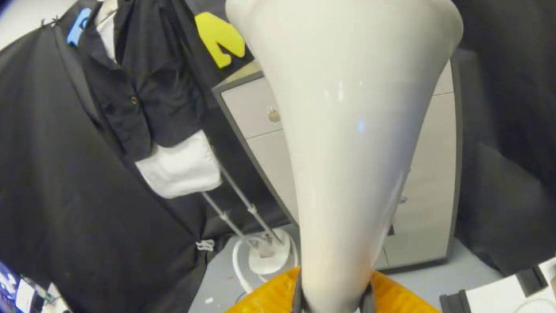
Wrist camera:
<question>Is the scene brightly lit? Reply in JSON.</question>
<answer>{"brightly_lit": true}</answer>
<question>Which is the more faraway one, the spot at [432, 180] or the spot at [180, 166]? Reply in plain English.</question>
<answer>Of the spot at [432, 180] and the spot at [180, 166], the one with the larger depth is the spot at [180, 166].</answer>
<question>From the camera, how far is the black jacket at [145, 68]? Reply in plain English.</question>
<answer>The black jacket at [145, 68] is at a depth of 24.3 inches.</answer>
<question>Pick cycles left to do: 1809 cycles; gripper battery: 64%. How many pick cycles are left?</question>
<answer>There are 1809 pick cycles left to do.</answer>
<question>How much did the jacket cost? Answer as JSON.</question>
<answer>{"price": null, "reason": "can't tell from the photo"}</answer>
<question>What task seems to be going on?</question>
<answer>Holding or moving a glossy white, flared object.</answer>
